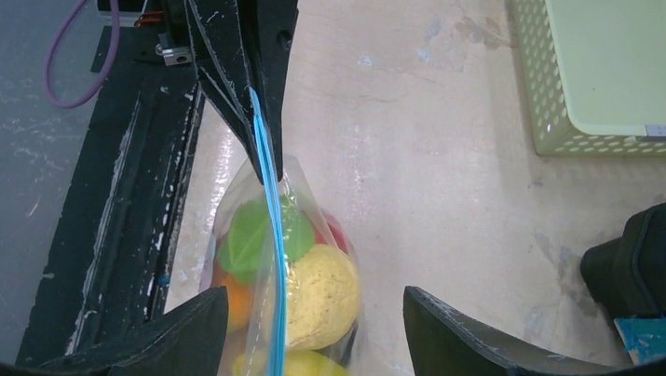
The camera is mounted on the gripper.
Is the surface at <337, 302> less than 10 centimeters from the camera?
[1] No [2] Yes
1

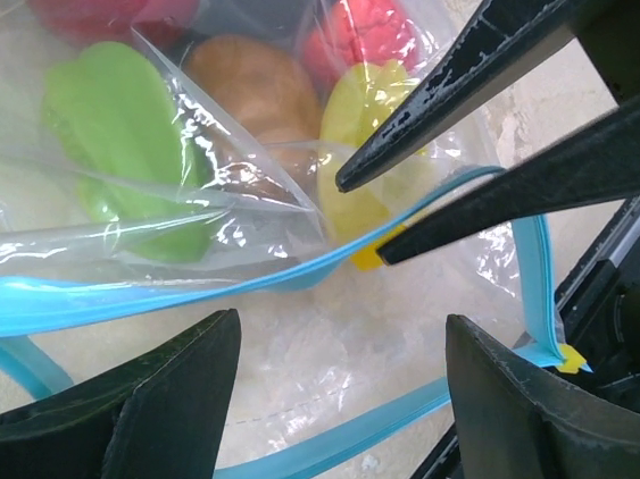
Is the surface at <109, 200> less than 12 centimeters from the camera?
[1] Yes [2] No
2

